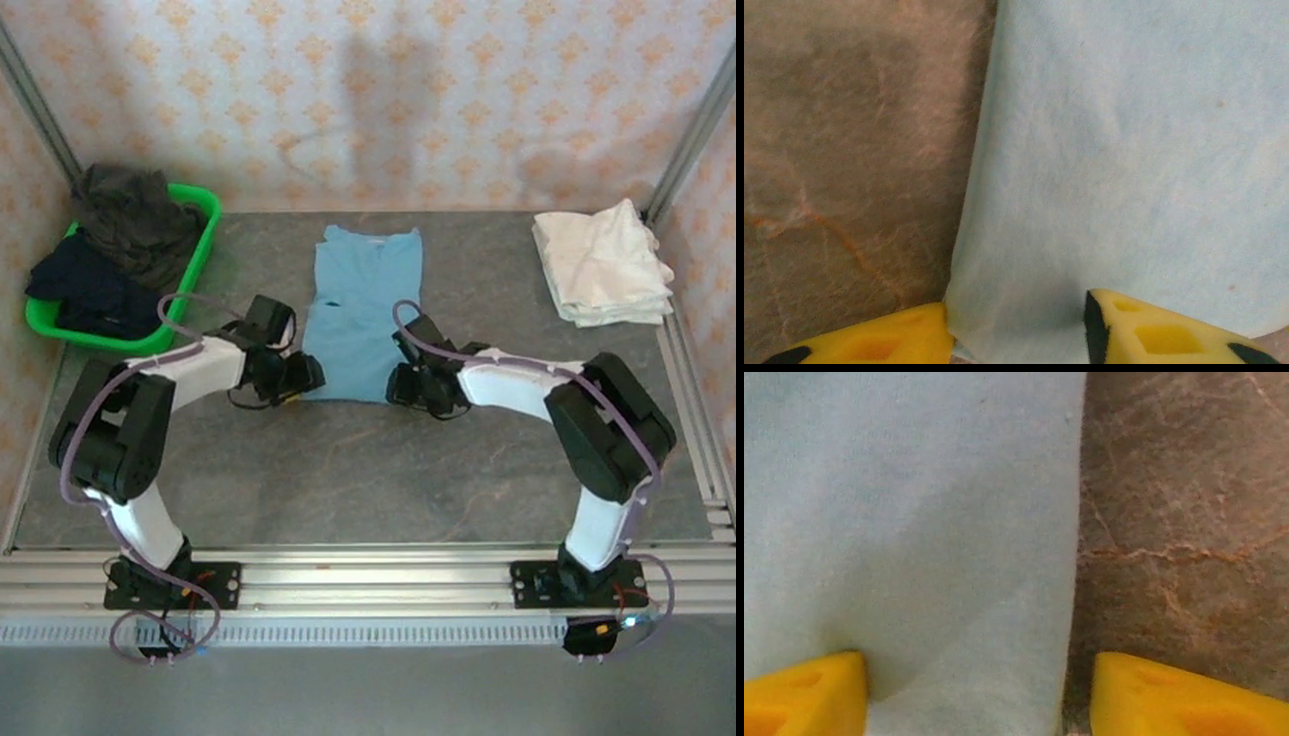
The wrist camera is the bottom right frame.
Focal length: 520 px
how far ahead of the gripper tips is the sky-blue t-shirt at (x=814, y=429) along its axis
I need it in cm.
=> Roughly 2.3cm
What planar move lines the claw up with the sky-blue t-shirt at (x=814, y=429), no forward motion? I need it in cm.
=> 3.1cm left; 3.8cm up
